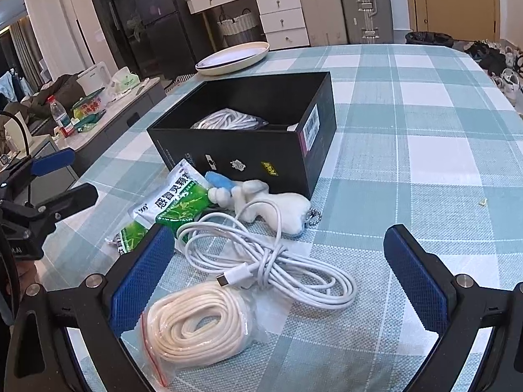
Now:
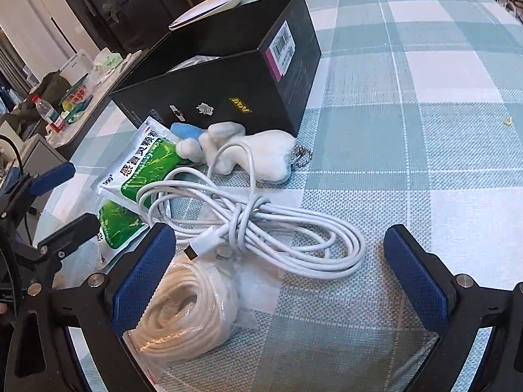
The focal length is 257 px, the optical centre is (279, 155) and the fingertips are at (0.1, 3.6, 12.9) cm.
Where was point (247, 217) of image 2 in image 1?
[273, 259]
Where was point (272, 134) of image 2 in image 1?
[293, 196]
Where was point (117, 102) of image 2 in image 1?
[153, 138]
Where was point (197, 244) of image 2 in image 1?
[230, 274]
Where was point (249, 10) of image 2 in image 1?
[282, 81]
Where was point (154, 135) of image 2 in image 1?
[188, 177]
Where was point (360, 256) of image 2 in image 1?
[352, 296]
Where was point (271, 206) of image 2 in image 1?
[288, 253]
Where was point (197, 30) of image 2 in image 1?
[230, 85]
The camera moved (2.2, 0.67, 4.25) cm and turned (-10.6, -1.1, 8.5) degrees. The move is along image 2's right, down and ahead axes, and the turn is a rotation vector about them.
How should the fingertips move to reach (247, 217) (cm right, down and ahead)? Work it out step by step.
Match in image 1: (273, 259)
Lens distortion: small
Corrected for the turn = (273, 259) rotated by (10.6, 1.1, -8.5) degrees = (289, 207)
Disparity in x = 289 - 247 = 42 px
Pixels from centre = 289 - 279 = 10 px
Depth = (focal length * move right - pixels from centre * move ahead) / disparity = (257 * 2.2 - 10 * 4.25) / 42 = (565.4 - 42.5) / 42 = 522.9 / 42 = 12.4 cm
Right of the camera = (x - centre x) * depth / focal length = (247 - 279) * 12.4 / 257 = -1.5 cm
Down from the camera = (y - centre y) * depth / focal length = (217 - 155) * 12.4 / 257 = 3.0 cm
From the fingertips = (right, down, depth) - fingertips = (-1.5, 3.0, 12.4) - (0.1, 3.6, 12.9) = (-1.6, -0.6, -0.5) cm
Is that point where the fingertips would close? yes
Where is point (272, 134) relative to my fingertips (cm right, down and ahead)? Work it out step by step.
Match in image 1: (293, 196)
Lens distortion: small
Corrected for the turn = (293, 196) rotated by (10.6, 1.1, -8.5) degrees = (300, 145)
Disparity in x = 300 - 272 = 28 px
Pixels from centre = 300 - 279 = 21 px
Depth = (focal length * move right - pixels from centre * move ahead) / disparity = (257 * 2.2 - 21 * 4.25) / 28 = (565.4 - 89.25) / 28 = 476.15 / 28 = 17.0 cm
Right of the camera = (x - centre x) * depth / focal length = (272 - 279) * 17.0 / 257 = -0.5 cm
Down from the camera = (y - centre y) * depth / focal length = (134 - 155) * 17.0 / 257 = -1.4 cm
From the fingertips = (right, down, depth) - fingertips = (-0.5, -1.4, 17.0) - (0.1, 3.6, 12.9) = (-0.6, -5.0, 4.1) cm
Is that point where the fingertips would close? no
